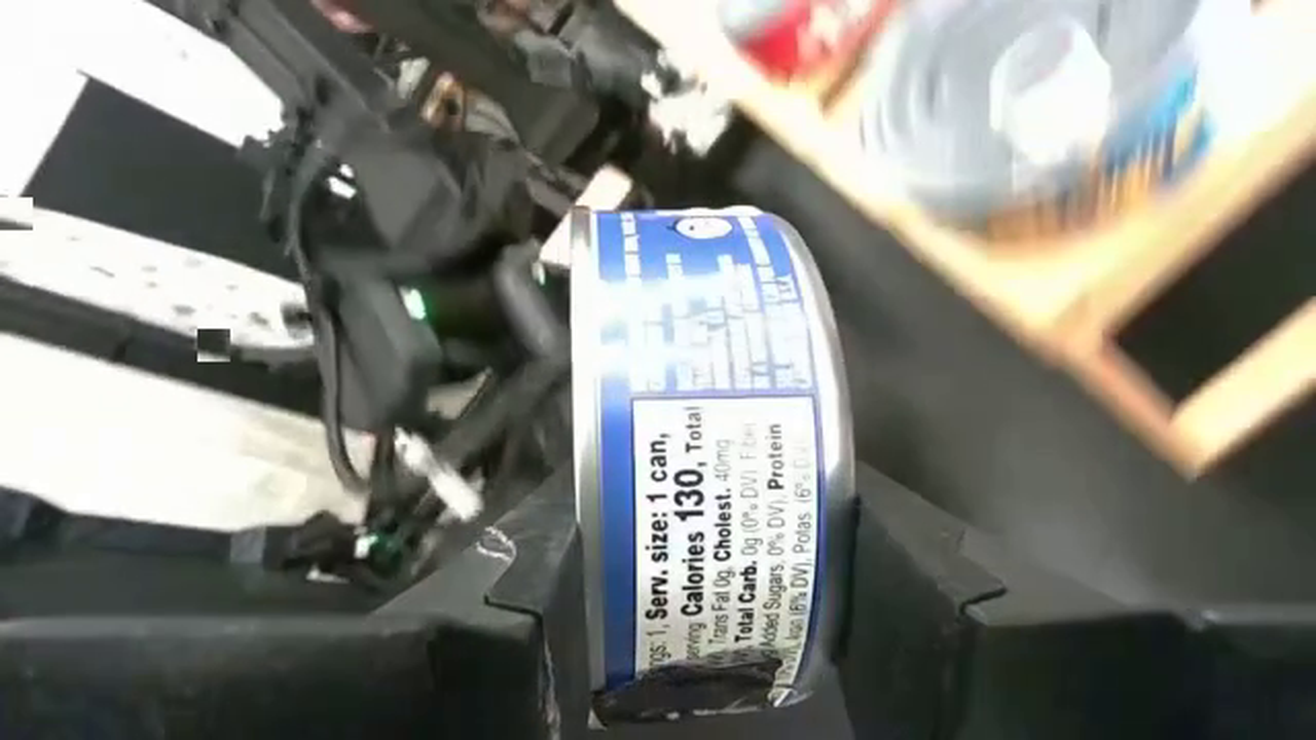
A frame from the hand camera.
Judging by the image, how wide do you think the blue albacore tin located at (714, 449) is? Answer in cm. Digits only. 3.5
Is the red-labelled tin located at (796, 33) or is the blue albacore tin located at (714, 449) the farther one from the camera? red-labelled tin
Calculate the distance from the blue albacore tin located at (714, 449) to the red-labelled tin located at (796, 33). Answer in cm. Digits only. 22.1
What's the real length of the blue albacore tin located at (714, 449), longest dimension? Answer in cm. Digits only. 6.4
